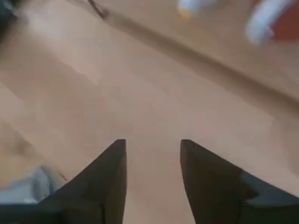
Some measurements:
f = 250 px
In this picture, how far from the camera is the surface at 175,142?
34.1 cm

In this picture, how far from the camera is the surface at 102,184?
6.5 cm

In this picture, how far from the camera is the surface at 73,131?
37.6 cm

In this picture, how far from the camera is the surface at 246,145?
32.2 cm

